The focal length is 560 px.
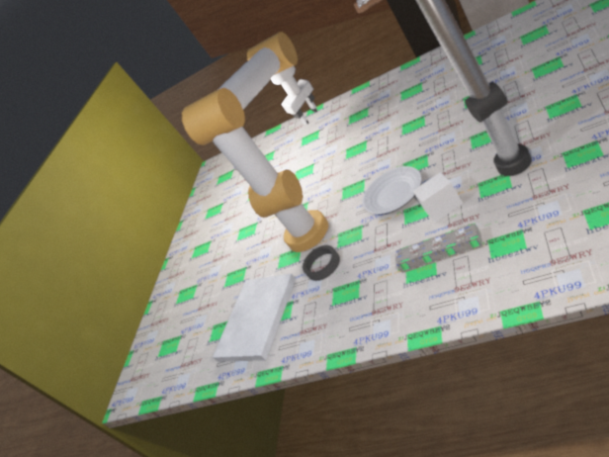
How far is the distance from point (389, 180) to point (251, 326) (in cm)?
53.1

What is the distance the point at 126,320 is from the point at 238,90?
0.790 metres

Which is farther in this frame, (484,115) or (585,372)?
(585,372)

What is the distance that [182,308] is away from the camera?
1668mm

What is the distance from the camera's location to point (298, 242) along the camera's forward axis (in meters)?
1.505

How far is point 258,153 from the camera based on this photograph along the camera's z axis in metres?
1.383

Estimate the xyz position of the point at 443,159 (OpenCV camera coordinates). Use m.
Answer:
(0.359, -0.178, 1.461)

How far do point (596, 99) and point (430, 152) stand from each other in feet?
1.327

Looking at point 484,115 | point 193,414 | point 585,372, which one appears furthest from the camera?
point 193,414

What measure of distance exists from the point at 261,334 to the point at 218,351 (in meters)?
0.129

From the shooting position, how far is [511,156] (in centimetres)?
126.1

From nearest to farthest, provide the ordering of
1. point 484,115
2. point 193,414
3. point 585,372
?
point 484,115
point 585,372
point 193,414

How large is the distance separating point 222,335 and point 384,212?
0.517 m

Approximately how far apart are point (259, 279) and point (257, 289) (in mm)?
35

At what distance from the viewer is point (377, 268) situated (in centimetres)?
132.3

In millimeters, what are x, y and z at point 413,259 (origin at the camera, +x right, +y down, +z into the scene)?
(239, 68, 1234)

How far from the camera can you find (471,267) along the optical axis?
1.171 meters

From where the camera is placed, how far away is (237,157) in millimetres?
1358

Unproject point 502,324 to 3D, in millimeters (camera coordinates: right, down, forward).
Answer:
(364, 177, 1039)

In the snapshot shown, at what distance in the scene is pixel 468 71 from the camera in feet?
3.765

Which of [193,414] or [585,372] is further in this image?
[193,414]

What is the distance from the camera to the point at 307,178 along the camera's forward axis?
1.772 m
